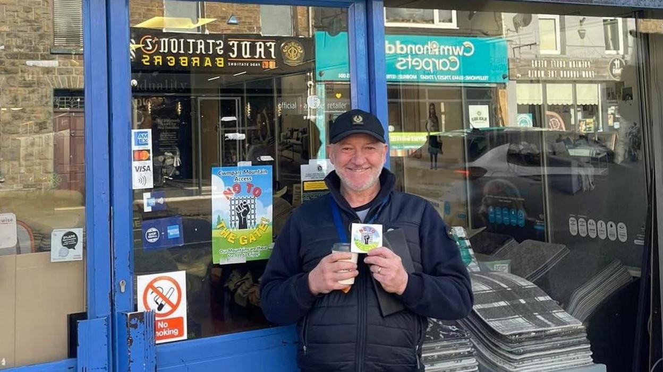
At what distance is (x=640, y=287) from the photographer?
3.79m

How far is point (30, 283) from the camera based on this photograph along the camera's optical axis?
239 cm

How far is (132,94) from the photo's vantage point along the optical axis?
2.46 meters

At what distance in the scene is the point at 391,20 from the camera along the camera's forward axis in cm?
455

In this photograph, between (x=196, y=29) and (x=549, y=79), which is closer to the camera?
(x=196, y=29)

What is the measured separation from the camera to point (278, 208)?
109 inches

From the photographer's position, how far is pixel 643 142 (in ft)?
13.5

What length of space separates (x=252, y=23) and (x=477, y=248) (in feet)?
9.29

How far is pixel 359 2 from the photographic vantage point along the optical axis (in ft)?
9.11

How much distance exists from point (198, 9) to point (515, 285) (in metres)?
2.05

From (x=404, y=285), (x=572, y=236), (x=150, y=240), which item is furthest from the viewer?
(x=572, y=236)

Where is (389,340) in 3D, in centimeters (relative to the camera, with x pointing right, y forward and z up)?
(20, 218, -53)

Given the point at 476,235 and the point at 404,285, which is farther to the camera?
the point at 476,235

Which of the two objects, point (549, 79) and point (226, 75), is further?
point (549, 79)

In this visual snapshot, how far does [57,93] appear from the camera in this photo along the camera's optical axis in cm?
242

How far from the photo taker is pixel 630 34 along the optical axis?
14.6 feet

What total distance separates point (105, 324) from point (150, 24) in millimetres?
1177

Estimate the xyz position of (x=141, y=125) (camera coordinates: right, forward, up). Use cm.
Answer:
(-74, 248, 24)

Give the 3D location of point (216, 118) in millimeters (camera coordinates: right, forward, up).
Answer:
(-494, 2729, 290)

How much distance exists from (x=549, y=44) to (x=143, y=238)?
387 centimetres

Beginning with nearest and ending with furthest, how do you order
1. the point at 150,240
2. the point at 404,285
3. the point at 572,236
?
the point at 404,285 → the point at 150,240 → the point at 572,236

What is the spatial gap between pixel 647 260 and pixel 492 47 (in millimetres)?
2179

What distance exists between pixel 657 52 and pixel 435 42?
1.69 meters
